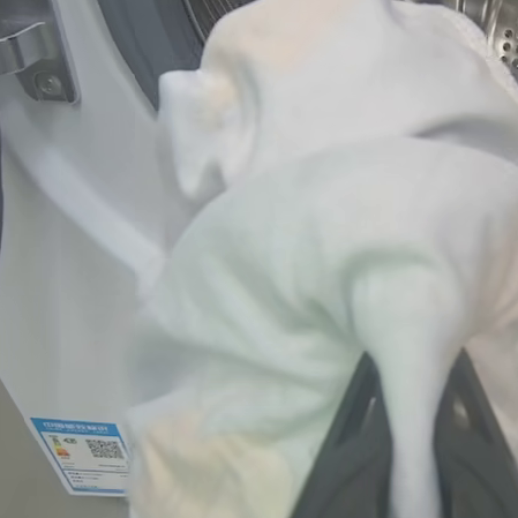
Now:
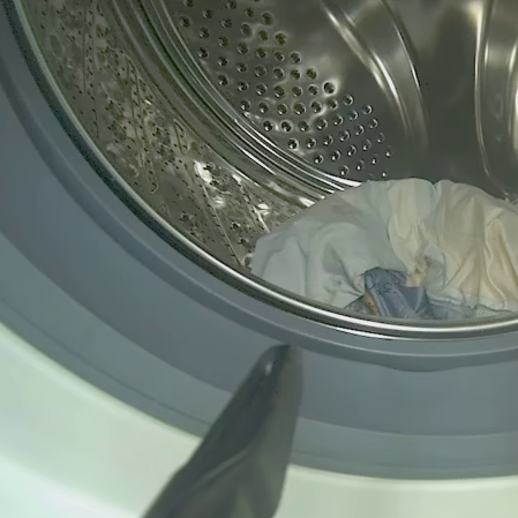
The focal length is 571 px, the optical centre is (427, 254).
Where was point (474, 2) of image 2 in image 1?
out of view
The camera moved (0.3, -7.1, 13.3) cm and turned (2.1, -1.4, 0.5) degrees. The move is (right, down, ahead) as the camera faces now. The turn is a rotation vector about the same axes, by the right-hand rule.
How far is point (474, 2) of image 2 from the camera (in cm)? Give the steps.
Match in image 1: out of view, so can't triangulate
Estimated depth ≈ 43.0 cm
